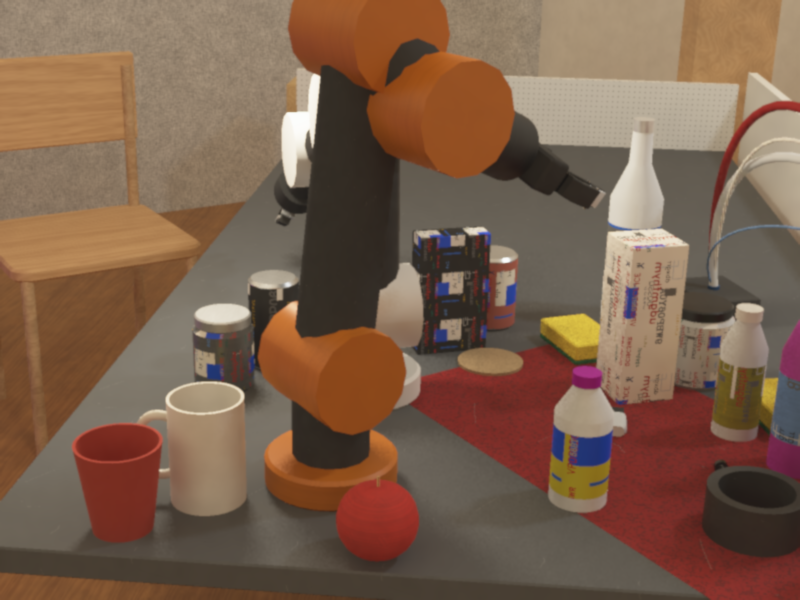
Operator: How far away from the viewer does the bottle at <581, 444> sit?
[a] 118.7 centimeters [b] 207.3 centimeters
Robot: [a] 118.7 centimeters
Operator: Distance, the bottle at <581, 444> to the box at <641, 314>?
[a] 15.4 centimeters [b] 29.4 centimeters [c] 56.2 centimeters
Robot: [b] 29.4 centimeters
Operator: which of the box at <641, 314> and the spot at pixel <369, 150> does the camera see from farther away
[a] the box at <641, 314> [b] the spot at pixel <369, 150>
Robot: [a] the box at <641, 314>
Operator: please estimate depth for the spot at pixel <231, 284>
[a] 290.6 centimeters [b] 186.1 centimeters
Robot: [b] 186.1 centimeters
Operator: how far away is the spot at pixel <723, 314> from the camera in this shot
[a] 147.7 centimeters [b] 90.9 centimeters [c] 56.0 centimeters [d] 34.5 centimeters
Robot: [a] 147.7 centimeters
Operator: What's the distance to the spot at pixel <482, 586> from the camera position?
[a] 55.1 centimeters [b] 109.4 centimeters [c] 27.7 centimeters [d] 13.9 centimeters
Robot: [b] 109.4 centimeters
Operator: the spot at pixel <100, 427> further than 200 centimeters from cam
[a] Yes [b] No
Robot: [b] No
